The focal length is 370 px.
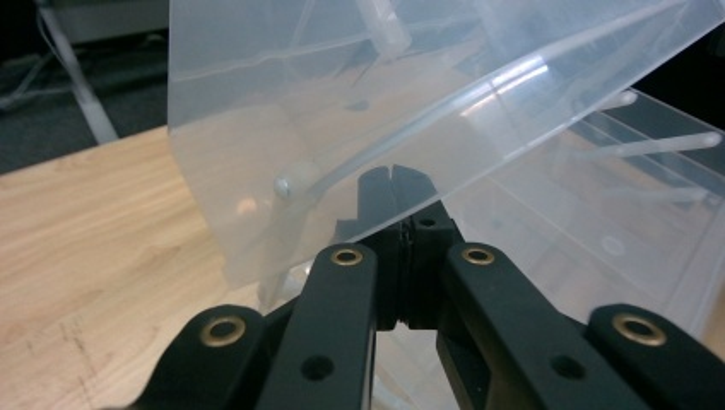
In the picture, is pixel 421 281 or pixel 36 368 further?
pixel 36 368

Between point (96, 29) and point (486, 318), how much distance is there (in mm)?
1729

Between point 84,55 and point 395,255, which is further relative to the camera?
point 84,55

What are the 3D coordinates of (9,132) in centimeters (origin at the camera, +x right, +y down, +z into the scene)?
(-125.5, -26.1, 131.1)

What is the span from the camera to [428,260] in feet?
0.277

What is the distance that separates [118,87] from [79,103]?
0.184 metres

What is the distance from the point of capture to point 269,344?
0.213 feet

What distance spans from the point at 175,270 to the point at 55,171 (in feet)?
0.619

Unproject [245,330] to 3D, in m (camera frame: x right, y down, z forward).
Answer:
(-0.019, 0.021, 0.061)

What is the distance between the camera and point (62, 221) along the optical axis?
0.342 metres

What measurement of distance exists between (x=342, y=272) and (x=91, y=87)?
1.790 meters

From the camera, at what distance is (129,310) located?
294mm

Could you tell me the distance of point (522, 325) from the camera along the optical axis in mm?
58

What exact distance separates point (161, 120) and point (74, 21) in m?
0.405

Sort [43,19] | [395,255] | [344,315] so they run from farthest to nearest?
[43,19] > [395,255] > [344,315]

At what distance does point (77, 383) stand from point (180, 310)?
0.253 ft

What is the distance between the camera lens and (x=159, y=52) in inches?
71.09

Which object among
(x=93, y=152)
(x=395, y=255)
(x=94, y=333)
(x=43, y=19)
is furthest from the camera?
(x=43, y=19)

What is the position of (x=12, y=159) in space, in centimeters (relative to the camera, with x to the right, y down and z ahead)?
(-116.9, -15.3, 123.2)

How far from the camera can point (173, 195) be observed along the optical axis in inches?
14.92

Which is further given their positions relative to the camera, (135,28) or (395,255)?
(135,28)

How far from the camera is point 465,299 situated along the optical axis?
68 mm

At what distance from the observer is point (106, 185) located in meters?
0.377
